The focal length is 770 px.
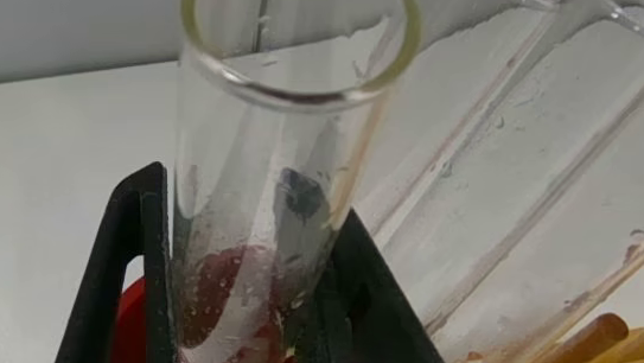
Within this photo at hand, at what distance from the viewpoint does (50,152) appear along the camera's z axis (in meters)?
0.293

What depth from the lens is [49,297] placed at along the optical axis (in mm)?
259

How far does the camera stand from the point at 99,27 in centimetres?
30.3

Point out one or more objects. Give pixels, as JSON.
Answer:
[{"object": "red tube", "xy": [278, 188]}]

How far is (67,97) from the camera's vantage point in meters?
0.309

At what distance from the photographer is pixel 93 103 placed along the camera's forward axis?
31.0 cm

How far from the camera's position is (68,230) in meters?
0.275

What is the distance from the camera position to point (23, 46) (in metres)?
0.298
